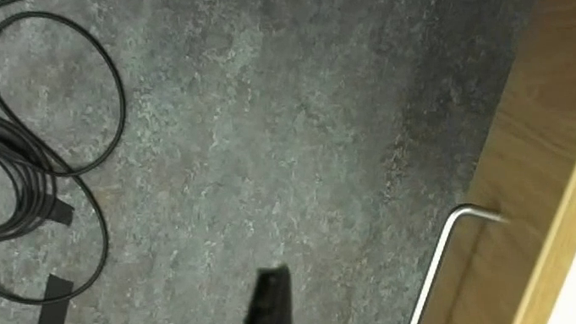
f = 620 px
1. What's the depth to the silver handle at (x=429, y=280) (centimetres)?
40.0
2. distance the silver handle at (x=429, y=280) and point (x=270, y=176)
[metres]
0.783
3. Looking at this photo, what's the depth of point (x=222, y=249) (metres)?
1.204
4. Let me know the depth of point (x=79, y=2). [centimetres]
112.7
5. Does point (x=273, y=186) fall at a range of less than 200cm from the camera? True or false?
true
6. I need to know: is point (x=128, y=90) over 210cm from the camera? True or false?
false
